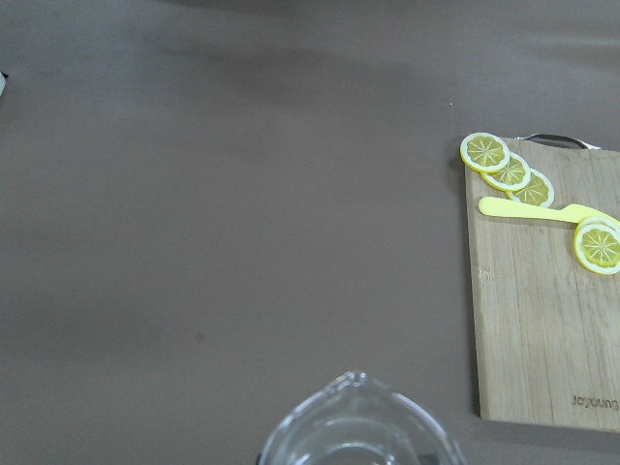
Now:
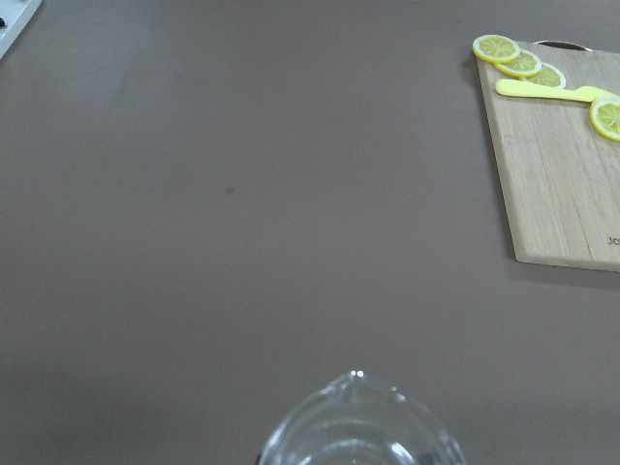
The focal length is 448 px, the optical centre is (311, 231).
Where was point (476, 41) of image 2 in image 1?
[464, 141]
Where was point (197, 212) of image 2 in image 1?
[166, 367]
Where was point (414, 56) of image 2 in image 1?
[398, 155]
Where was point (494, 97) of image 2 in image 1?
[477, 216]
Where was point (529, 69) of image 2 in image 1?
[517, 181]
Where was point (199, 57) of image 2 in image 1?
[171, 163]
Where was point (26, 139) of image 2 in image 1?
out of view
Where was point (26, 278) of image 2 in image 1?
[1, 450]
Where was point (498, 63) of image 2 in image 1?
[485, 173]
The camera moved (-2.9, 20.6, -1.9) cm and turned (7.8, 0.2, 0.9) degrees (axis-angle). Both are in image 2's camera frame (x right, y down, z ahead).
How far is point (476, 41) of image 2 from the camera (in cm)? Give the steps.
In image 1: (464, 141)
Lens distortion: small
With the camera's turn undone = (464, 141) rotated by (-7.8, -0.2, -0.9) degrees = (459, 201)
Shift in y = 201 - 41 = 160 px
Pixels from centre = 201 - 231 = -30 px
Depth = (focal length * move down - pixels from centre * move ahead) / shift = (448 * 20.6 - (-30) * (-1.9)) / 160 = (9228.8 - 57) / 160 = 9171.8 / 160 = 57.3 cm
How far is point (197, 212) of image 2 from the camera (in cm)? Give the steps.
In image 1: (166, 367)
Lens distortion: small
With the camera's turn undone = (166, 367) rotated by (-7.8, -0.2, -0.9) degrees = (159, 440)
Shift in y = 440 - 212 = 228 px
Pixels from centre = 440 - 231 = 209 px
Depth = (focal length * move down - pixels from centre * move ahead) / shift = (448 * 20.6 - 209 * (-1.9)) / 228 = (9228.8 - (-397.1)) / 228 = 9625.9 / 228 = 42.2 cm
